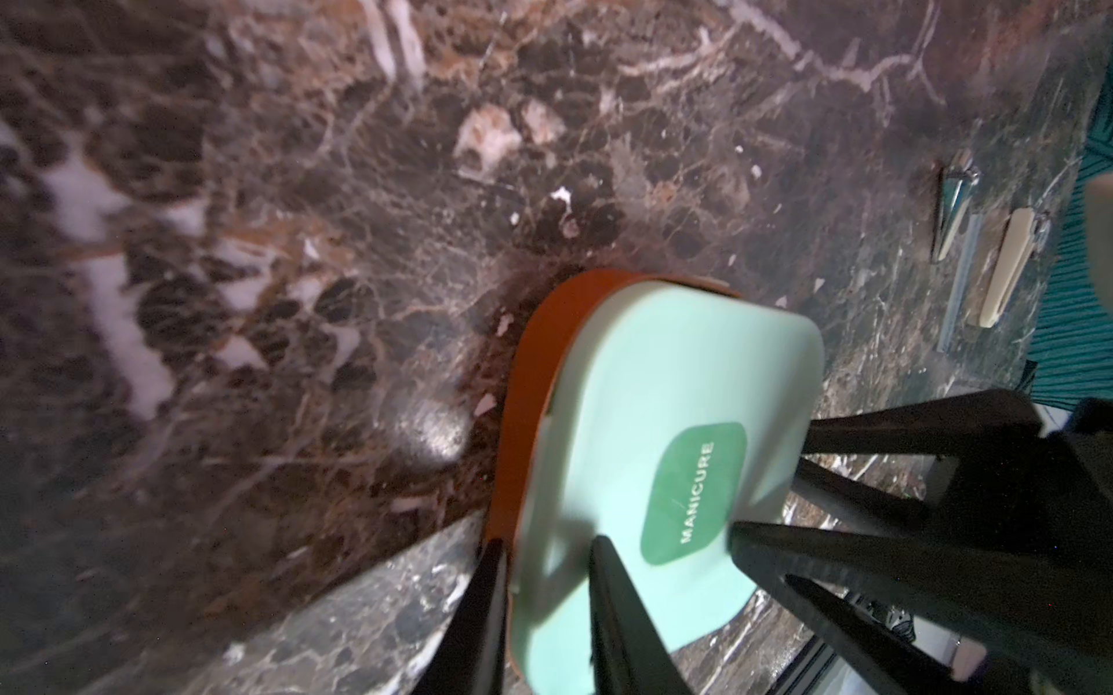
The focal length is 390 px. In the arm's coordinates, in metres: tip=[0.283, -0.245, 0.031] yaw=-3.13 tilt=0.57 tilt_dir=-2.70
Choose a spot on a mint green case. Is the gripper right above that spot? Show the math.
Mint green case: at (674, 428)
Where the gripper would land: (547, 557)
Error right in the picture ≈ 0.033 m
Error up in the picture ≈ 0.027 m
Picture right, in the arm's axes = (cos(yaw), sin(yaw)) = (cos(-3.13), sin(-3.13)) = (-1.000, -0.012)
Picture up, in the arm's axes = (-sin(yaw), cos(yaw)) = (0.012, -1.000)
Move = error right * picture right + error up * picture up = 0.033 * (-1.000, -0.012) + 0.027 * (0.012, -1.000) = (-0.033, -0.027) m
New position = tip + move = (0.283, -0.245) + (-0.033, -0.027) = (0.250, -0.272) m
Length of the move = sqrt((-0.033)^2 + (-0.027)^2) = 0.043 m
Lined up (within 0.02 m)? 0.043 >= 0.02, so no
